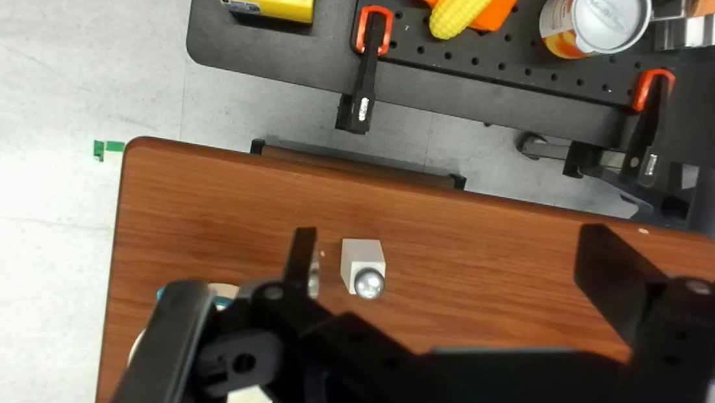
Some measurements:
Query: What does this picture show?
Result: A black gripper is above a brown wood-look table with a small pale block that has a shiny metal knob, while a black cart nearby holds a can, a corn cob and other items.
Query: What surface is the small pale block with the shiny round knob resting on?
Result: It is resting on a brown wood-look tabletop.
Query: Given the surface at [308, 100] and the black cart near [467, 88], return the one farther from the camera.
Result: the surface at [308, 100]
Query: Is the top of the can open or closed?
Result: Closed
